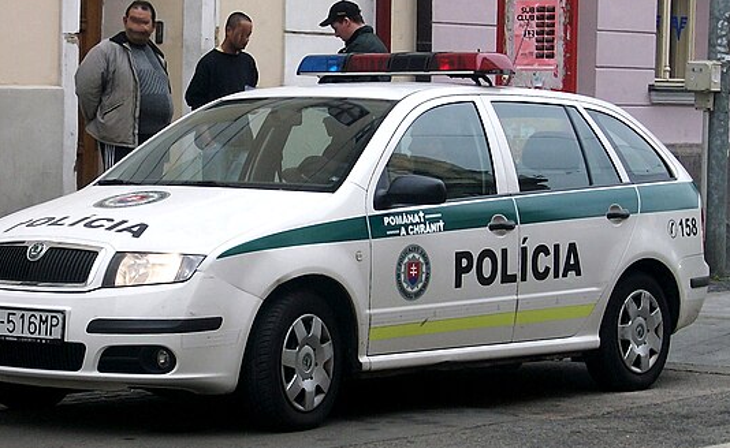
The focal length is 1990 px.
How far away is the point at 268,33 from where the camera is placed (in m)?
17.4

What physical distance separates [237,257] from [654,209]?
3092mm

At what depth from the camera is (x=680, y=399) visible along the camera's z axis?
33.2ft

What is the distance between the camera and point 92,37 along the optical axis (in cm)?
1723

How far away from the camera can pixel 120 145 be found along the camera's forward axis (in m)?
13.3

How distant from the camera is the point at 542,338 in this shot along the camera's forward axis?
9905mm

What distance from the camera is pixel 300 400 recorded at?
28.3 feet

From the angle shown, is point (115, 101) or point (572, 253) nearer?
point (572, 253)

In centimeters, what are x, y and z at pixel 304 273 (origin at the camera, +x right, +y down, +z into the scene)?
(-26, 21, 852)

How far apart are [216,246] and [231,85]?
5.46m

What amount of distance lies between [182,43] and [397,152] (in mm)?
7965

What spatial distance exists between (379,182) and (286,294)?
0.84 metres

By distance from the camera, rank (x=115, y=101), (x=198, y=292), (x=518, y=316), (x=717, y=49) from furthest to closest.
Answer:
(x=717, y=49) → (x=115, y=101) → (x=518, y=316) → (x=198, y=292)

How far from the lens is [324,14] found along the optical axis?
1795cm

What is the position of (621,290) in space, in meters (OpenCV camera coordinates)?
(1.33, 0.34, 10.34)

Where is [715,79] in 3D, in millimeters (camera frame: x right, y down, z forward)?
(2908, -1197, 16513)

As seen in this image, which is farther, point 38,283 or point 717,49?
point 717,49

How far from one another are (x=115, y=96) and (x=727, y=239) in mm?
9575

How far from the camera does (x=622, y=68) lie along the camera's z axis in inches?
857

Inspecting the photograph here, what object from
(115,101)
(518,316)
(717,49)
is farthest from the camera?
(717,49)

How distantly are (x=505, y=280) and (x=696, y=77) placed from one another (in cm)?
739

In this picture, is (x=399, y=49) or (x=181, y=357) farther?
(x=399, y=49)

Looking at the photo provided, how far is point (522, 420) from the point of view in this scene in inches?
370
